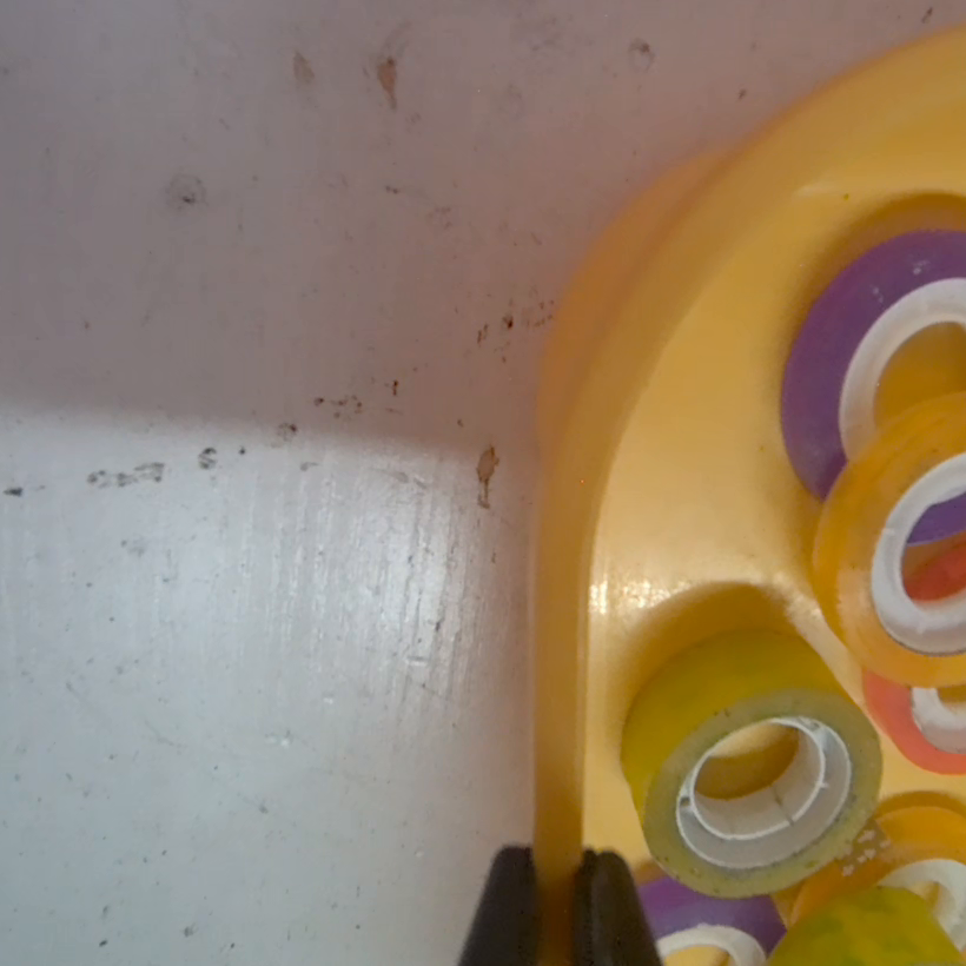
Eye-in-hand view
The yellow tape roll seen at (730, 841) is roughly forty-seven millimetres across.
Seen from the camera, the purple roll seen at (935, 277) lies at a depth of one hundred thirty-eight millimetres.
Looking through the camera, the yellow tape roll seen at (730, 841) is about one hundred sixty-two millimetres away.
